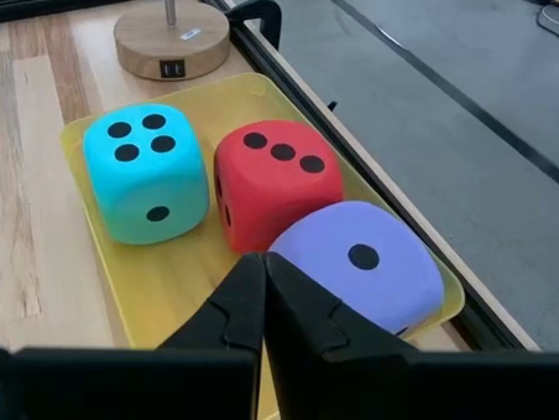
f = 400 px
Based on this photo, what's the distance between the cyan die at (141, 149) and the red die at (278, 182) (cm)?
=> Estimated: 9.7cm.
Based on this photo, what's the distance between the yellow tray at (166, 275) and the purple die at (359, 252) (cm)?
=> Estimated: 14.8cm.
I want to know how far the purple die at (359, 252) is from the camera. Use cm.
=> Depth: 22.9cm.
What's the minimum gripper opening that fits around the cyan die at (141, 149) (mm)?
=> Looks like 78mm.
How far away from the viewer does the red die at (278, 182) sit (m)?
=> That's 0.262m.
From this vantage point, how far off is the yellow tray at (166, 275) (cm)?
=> I'd estimate 30.8cm.
